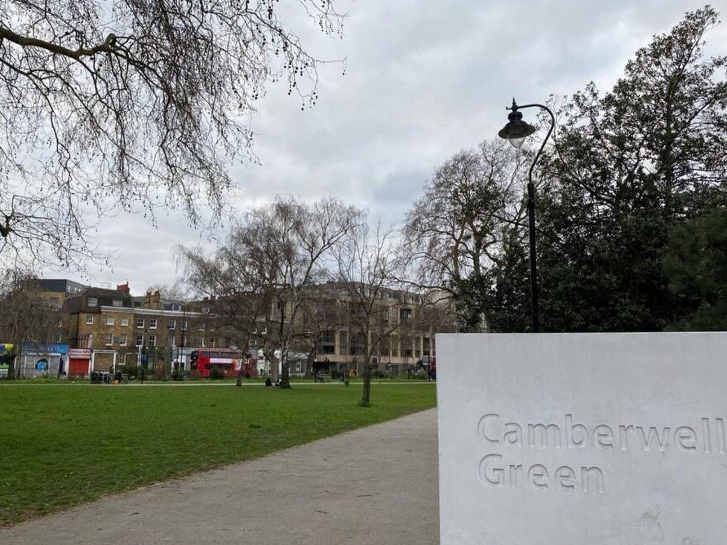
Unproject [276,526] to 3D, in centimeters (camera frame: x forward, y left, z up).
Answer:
(604, 85, -248)

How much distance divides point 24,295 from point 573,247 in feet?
110

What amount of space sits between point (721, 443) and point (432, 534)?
3139mm

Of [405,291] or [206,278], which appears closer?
[405,291]

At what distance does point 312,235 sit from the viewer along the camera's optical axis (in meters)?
38.1

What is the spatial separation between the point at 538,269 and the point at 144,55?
9564 mm

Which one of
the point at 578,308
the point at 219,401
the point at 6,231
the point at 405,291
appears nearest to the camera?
the point at 6,231

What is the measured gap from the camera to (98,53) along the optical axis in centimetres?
1040

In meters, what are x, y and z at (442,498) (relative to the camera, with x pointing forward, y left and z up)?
(3.75, -0.47, -1.36)

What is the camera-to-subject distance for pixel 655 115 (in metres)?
14.3

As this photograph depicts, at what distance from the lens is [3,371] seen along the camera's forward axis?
62.0 metres

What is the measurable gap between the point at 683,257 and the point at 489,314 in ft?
21.9

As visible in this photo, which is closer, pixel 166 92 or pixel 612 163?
pixel 166 92

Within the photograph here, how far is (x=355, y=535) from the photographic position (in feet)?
18.9

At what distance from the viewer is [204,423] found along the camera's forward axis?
1675 cm

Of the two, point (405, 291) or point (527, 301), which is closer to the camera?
point (527, 301)

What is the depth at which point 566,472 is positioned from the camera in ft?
11.8

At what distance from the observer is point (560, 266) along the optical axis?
14.2 metres

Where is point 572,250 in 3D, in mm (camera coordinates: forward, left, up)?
(14349, -4758, 512)

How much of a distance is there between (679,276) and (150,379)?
4919 centimetres

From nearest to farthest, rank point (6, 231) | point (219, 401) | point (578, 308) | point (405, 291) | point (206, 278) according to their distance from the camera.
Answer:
point (6, 231)
point (578, 308)
point (219, 401)
point (405, 291)
point (206, 278)

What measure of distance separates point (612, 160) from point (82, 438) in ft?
43.9

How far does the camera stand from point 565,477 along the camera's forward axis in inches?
142
